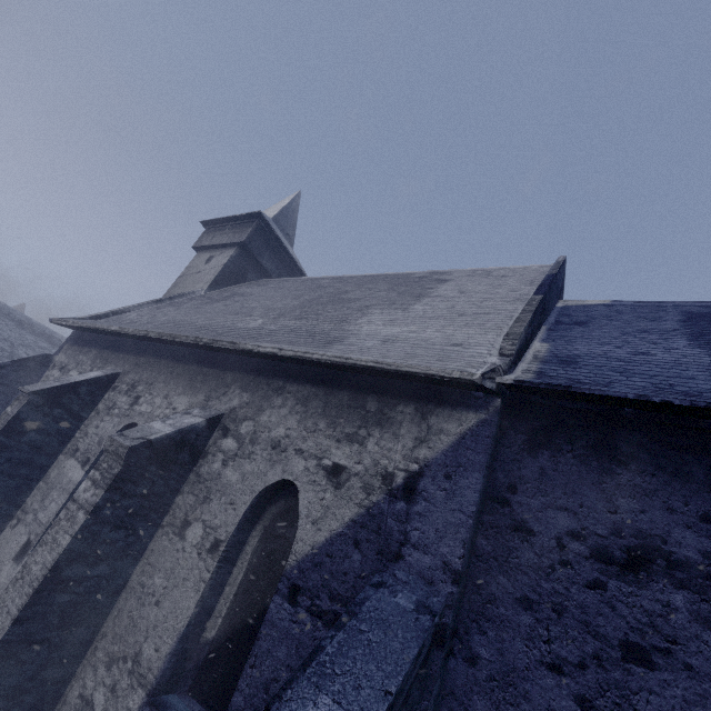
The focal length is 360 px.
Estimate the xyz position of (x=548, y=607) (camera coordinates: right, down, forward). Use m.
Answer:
(1.78, 2.32, 3.28)

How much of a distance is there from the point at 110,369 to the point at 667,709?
10805 mm

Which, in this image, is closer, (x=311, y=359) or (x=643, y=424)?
(x=643, y=424)

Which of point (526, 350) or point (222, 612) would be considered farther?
point (526, 350)

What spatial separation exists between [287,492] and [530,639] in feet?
10.7

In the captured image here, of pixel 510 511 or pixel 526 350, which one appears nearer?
pixel 510 511

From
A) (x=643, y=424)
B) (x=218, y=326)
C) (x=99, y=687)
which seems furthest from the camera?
(x=218, y=326)

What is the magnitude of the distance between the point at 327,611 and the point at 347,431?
6.60ft

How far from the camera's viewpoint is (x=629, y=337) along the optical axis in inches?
225

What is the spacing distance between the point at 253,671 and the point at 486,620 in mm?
2468

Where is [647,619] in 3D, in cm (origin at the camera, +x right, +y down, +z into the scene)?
(244, 221, 297)

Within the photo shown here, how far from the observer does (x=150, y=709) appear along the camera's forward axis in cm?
398

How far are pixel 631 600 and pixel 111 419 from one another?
8.98m

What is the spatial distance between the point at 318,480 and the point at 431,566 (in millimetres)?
1726

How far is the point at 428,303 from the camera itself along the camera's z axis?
7.86 m

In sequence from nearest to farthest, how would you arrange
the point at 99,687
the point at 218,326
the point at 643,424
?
the point at 643,424
the point at 99,687
the point at 218,326

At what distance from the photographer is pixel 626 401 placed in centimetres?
359

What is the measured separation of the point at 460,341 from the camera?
17.8 ft

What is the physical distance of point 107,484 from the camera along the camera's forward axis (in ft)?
15.8

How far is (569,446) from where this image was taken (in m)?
3.92

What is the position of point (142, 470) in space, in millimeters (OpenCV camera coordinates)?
(-3074, 1661, 5137)

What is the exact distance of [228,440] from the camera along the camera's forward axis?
579cm

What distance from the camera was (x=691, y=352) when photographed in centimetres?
480
